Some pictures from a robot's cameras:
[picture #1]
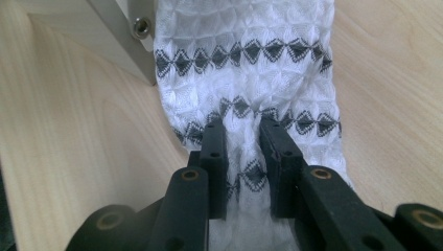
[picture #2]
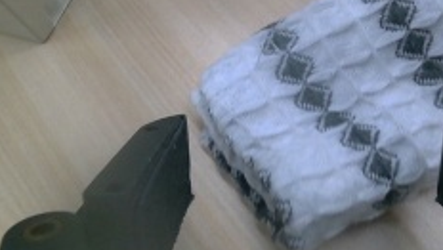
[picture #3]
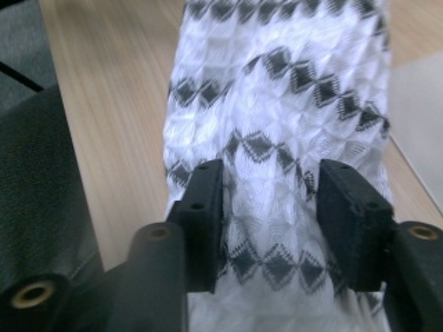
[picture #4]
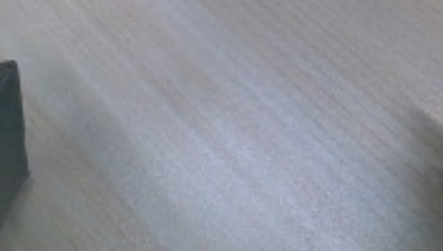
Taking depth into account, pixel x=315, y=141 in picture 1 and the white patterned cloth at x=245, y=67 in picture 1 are 2in apart.
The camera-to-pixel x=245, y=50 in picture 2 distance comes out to 5in.
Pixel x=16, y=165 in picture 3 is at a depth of 11in.
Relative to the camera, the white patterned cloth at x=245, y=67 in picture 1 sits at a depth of 4in.
